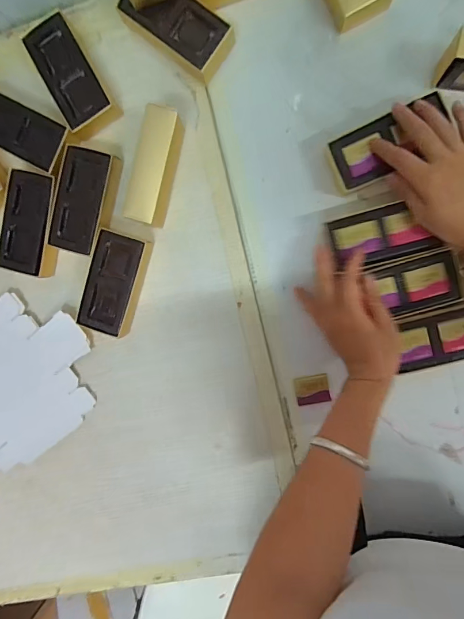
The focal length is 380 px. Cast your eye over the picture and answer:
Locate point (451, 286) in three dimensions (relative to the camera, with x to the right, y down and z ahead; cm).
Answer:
(22.2, -2.3, 38.8)

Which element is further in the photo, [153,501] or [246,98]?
[153,501]

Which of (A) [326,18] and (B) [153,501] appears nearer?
(A) [326,18]

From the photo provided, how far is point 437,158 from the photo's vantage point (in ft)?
1.133

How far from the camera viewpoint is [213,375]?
1.505 ft

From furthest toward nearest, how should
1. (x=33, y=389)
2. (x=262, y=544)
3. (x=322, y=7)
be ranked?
(x=33, y=389) → (x=322, y=7) → (x=262, y=544)

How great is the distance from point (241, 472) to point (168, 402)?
0.401 ft

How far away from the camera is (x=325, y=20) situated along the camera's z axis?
0.396 metres

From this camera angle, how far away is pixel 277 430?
451 millimetres

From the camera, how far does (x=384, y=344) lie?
14.38 inches

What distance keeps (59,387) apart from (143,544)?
0.233 m

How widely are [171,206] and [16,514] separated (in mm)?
459

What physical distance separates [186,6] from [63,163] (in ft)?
0.670

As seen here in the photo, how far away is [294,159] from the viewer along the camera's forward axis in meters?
0.422

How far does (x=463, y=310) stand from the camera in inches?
15.33

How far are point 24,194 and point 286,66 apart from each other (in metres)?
0.316

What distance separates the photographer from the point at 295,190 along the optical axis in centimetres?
42.6

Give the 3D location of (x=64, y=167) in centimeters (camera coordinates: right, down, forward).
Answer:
(-18.4, -15.6, 42.0)

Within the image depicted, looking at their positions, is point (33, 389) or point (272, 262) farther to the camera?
point (33, 389)

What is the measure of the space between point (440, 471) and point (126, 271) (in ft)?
1.368

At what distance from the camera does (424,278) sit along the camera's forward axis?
0.391 m

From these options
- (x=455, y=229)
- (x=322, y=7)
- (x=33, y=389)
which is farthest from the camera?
(x=33, y=389)

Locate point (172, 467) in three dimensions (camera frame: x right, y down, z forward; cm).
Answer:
(-7.4, 19.7, 47.8)
